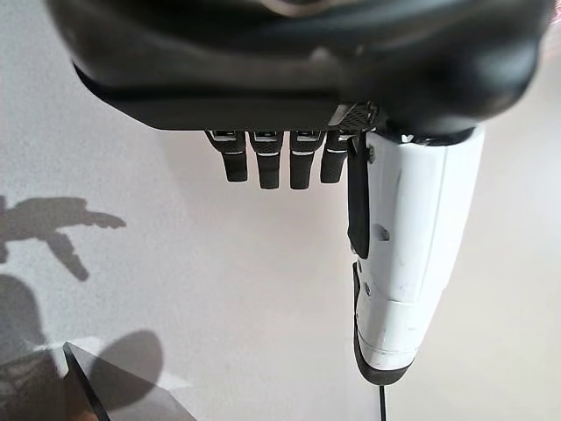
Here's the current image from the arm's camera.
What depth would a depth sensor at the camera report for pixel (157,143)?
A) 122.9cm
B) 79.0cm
B)
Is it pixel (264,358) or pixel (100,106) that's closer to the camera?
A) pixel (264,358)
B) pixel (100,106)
B)
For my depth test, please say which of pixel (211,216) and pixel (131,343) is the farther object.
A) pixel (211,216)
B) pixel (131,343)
A)
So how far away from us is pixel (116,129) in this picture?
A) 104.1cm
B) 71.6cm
B)
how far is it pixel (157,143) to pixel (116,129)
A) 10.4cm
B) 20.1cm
A)
